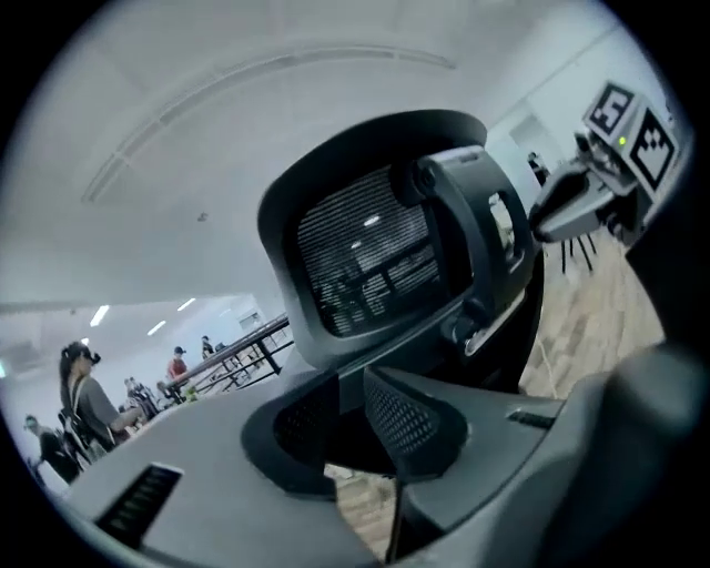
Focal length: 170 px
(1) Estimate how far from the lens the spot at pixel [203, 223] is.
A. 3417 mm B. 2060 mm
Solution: B
